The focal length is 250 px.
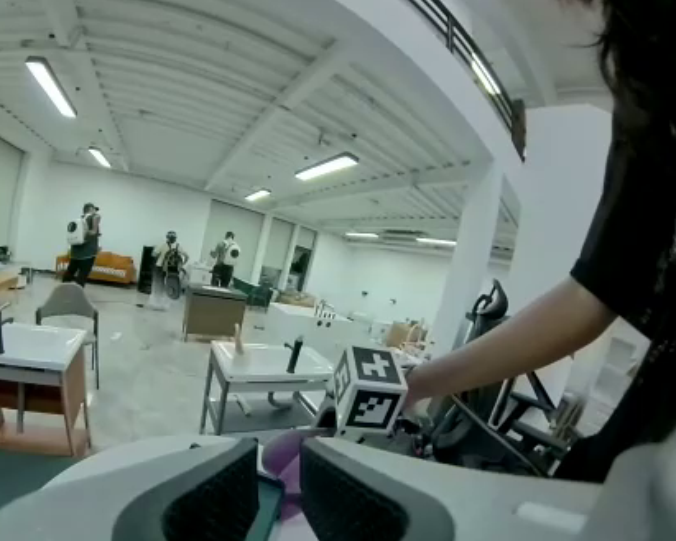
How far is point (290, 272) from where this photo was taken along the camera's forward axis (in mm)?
4812

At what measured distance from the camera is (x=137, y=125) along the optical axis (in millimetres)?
2683

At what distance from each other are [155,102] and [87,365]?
302.3cm

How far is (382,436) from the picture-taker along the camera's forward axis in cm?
27.1

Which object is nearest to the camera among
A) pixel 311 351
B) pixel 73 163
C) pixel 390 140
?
pixel 311 351

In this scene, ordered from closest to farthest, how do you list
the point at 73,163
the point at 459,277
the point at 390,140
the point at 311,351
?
1. the point at 311,351
2. the point at 459,277
3. the point at 390,140
4. the point at 73,163

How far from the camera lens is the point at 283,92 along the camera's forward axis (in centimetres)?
210.7

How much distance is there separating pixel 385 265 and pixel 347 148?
2632 millimetres

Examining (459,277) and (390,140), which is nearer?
(459,277)

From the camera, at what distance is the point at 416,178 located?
327.7cm

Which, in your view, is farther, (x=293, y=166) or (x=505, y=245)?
(x=505, y=245)

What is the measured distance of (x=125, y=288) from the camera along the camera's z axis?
13.277 ft

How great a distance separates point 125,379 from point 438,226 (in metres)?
5.132

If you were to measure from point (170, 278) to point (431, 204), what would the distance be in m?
4.512

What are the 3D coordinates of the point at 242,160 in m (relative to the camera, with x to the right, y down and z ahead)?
(-1.486, -1.874, 3.837)

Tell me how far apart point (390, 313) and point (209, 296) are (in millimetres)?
3532

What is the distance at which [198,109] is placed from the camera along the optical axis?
2451 millimetres

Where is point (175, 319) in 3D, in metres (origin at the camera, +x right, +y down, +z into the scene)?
(-2.543, 0.714, 3.304)

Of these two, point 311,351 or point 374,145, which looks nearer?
point 311,351

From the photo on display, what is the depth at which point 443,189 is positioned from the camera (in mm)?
3538

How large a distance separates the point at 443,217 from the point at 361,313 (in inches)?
93.96

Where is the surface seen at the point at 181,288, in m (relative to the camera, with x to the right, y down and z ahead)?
(-2.725, 0.241, 3.814)

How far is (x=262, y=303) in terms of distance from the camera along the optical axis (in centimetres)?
467.8
